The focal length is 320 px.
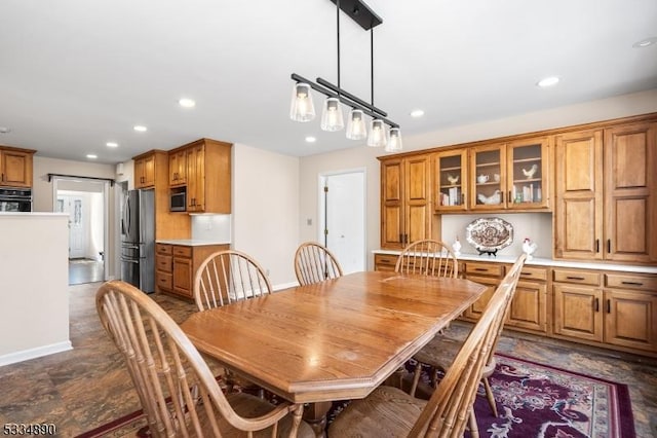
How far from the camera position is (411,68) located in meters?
2.50

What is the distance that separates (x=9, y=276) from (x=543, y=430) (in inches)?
162

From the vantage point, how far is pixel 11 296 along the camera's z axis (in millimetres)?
2736

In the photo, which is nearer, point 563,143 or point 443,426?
point 443,426

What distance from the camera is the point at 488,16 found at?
1.89 metres

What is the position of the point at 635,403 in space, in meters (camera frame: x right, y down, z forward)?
(1.99, 1.19, 2.07)

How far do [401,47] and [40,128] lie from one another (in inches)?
174

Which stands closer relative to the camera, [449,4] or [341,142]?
[449,4]

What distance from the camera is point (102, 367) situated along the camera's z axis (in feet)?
8.57

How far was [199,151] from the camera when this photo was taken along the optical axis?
4.68m

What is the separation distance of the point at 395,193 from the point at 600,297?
230 cm

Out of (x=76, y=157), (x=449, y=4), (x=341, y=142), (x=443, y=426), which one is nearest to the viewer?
(x=443, y=426)

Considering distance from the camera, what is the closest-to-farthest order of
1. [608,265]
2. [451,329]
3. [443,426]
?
[443,426]
[608,265]
[451,329]

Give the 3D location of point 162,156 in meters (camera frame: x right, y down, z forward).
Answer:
(-2.75, -1.03, 5.28)

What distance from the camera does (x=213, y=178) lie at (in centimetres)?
466

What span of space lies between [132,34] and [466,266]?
11.6 feet

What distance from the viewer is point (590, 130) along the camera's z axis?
9.81 feet

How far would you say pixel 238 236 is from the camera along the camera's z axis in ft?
15.9

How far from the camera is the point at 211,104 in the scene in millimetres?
3213

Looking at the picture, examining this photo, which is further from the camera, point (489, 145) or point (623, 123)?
point (489, 145)

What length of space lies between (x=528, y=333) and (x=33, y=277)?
470cm

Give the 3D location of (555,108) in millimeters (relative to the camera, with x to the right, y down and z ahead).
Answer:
(2403, -1166, 3371)

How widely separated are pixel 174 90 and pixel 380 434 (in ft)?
9.94
